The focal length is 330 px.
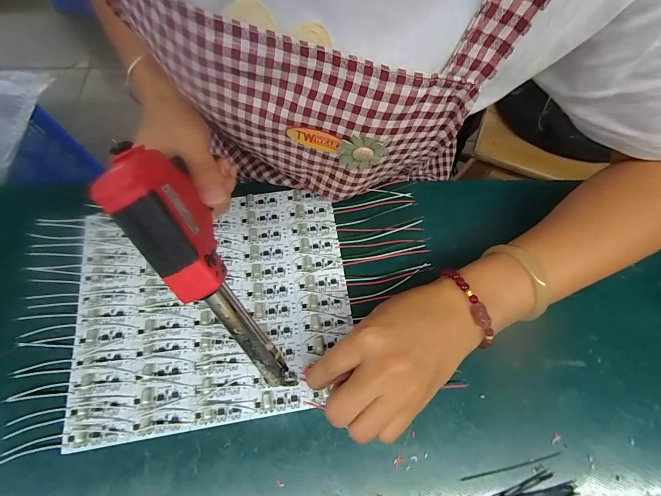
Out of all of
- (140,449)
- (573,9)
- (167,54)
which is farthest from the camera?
(140,449)

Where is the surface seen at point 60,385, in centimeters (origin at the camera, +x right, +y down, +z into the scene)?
(-21.5, 10.9, 26.5)

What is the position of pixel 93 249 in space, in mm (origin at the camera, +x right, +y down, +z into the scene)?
(-216, 1, 301)

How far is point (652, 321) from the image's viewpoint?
30.2 centimetres

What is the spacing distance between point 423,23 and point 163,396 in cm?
31.6

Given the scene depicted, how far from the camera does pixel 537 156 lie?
620 mm

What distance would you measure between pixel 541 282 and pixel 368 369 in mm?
141

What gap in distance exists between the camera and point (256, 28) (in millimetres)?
191

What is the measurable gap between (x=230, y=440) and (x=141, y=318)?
4.96 inches

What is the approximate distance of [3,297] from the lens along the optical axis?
0.947 ft

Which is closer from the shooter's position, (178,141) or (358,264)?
(178,141)

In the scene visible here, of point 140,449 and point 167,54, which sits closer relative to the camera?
point 167,54

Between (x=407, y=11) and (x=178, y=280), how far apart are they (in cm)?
19.5

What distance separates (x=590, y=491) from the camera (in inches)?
9.96

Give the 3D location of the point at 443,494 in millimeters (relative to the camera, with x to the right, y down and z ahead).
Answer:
(85, 186, 251)

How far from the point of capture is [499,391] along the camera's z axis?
27.4 cm

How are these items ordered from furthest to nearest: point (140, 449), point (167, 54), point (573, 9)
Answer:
point (140, 449) > point (167, 54) > point (573, 9)

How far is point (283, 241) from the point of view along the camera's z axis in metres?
0.314

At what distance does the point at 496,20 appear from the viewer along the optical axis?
173 millimetres

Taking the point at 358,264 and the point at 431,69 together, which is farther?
the point at 358,264

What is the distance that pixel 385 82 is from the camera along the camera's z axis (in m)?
0.198

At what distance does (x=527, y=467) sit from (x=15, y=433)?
0.389 meters

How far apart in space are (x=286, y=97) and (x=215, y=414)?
243mm
